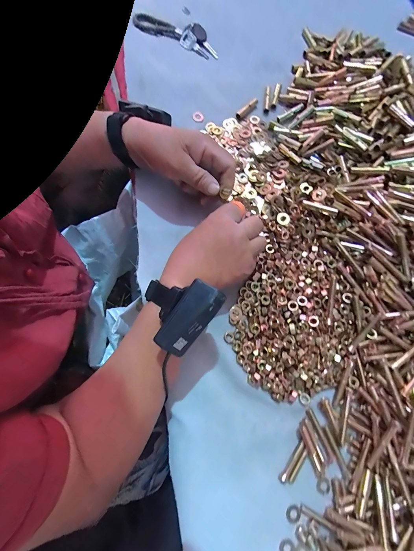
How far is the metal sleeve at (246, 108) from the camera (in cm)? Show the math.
Edges: (236, 118), (258, 100)
Real size ≈ 4.4 cm
Size in the image = √((258 − 236)² + (118 − 100)²) = 28 px
Focal length ≈ 250 px
Depth = focal length × real size ÷ size in the image = 250 × 4.4 ÷ 28 = 39.3 cm
